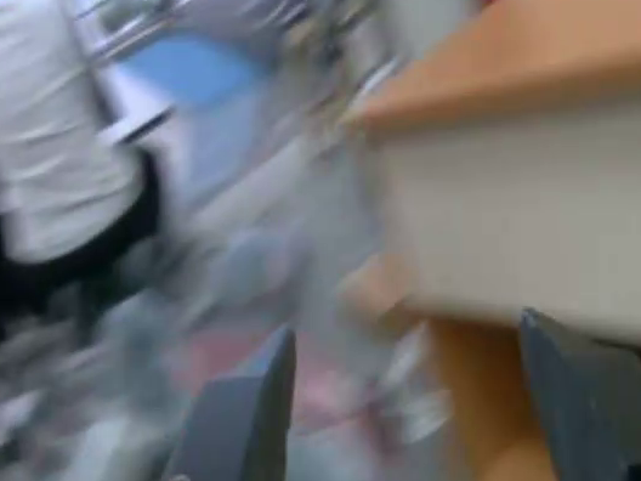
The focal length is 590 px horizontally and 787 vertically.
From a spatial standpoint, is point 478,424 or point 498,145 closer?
point 498,145

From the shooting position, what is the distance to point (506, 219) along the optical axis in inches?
19.16

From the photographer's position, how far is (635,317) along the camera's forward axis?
0.42 m

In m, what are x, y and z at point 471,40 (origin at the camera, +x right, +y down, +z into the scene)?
(0.145, -0.142, 0.569)

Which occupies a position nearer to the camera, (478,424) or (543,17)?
(543,17)

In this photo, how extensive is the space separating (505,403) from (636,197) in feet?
1.15

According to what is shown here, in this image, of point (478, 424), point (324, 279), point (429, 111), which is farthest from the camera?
point (324, 279)

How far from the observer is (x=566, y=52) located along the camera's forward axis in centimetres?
40.2

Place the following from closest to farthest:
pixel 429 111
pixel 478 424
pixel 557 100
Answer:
pixel 557 100, pixel 429 111, pixel 478 424

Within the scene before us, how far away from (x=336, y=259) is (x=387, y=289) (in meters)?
0.44

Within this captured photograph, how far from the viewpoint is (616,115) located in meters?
0.38

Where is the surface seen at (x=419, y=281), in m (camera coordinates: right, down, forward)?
(0.103, 0.032, 0.613)

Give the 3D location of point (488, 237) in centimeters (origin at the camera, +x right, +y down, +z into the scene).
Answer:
(14.7, -0.2, 51.1)

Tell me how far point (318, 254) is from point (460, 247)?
1174mm

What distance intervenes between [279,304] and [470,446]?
77.1 centimetres

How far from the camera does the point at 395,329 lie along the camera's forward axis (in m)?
1.18

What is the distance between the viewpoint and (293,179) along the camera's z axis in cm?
252.3

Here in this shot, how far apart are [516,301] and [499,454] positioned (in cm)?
23.6

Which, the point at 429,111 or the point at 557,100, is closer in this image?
the point at 557,100

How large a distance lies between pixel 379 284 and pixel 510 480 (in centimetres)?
61.1

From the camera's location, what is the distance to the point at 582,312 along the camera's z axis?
1.515 ft

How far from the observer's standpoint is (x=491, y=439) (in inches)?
26.75

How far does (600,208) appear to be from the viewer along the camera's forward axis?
41.2 centimetres
